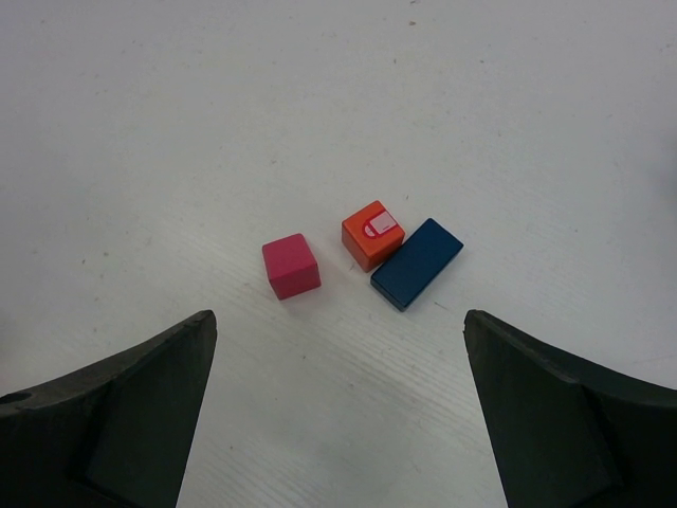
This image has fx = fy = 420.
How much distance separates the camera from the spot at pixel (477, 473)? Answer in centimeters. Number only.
23.4
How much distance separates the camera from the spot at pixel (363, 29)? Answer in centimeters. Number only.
36.0
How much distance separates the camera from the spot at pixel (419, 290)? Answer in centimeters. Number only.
25.9
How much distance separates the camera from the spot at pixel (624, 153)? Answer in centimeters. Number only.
31.1
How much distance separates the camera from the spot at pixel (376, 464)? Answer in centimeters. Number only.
23.6
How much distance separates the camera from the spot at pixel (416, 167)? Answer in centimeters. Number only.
30.8
